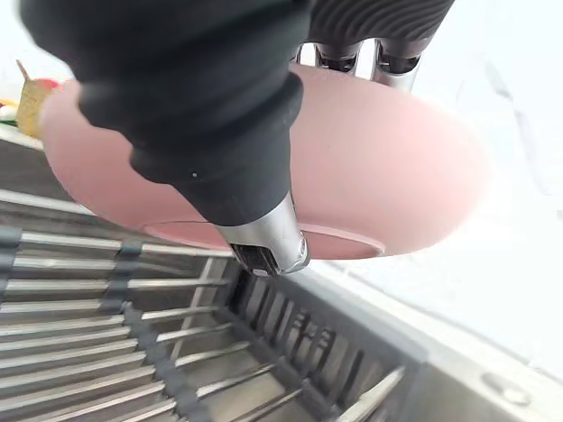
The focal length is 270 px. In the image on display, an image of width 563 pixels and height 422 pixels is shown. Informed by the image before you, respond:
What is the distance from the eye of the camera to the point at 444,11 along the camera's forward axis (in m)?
0.077

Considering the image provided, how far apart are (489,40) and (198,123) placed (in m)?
0.400

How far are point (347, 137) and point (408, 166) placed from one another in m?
0.027

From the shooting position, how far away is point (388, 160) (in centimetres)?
8.8

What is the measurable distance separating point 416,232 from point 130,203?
119mm

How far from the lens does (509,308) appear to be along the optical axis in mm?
276

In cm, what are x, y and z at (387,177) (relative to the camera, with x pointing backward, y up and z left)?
(-9.1, 1.1, -3.5)

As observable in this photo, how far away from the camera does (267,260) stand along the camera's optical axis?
0.095 meters

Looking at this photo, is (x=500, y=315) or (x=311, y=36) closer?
(x=311, y=36)

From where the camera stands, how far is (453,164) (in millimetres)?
99

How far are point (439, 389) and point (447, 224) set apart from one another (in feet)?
0.795

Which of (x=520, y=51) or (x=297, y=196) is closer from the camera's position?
(x=297, y=196)

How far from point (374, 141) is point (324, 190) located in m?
0.021

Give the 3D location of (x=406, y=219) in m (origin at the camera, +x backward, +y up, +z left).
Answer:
(-0.106, -0.003, -0.049)

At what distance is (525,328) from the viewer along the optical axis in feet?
0.865

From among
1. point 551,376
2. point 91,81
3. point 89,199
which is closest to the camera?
point 91,81

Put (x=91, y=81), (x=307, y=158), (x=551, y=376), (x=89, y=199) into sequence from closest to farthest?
(x=91, y=81)
(x=307, y=158)
(x=89, y=199)
(x=551, y=376)

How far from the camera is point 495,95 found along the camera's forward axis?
0.309 metres

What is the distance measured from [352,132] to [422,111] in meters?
0.026

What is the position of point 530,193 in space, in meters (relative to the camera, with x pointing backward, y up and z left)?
(-0.295, 0.019, -0.268)

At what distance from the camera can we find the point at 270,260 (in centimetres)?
9.5

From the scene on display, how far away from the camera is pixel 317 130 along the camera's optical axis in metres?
0.079

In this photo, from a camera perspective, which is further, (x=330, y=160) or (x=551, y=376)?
(x=551, y=376)
